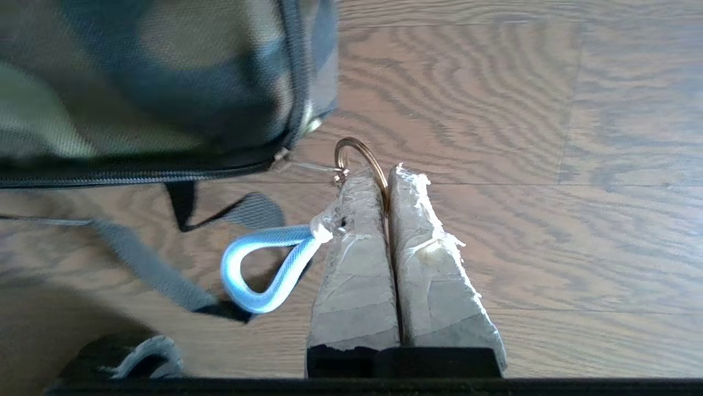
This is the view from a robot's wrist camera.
- estimated 3D distance, the spot at pixel (133, 201) to the spot at pixel (538, 258): 407 millimetres.
- the spot at pixel (419, 95) z-depth: 309 millimetres.
- distance from camera to the spot at pixel (614, 131): 305 millimetres.
- the spot at pixel (167, 232)–the spot at pixel (614, 131) distance: 432 millimetres.
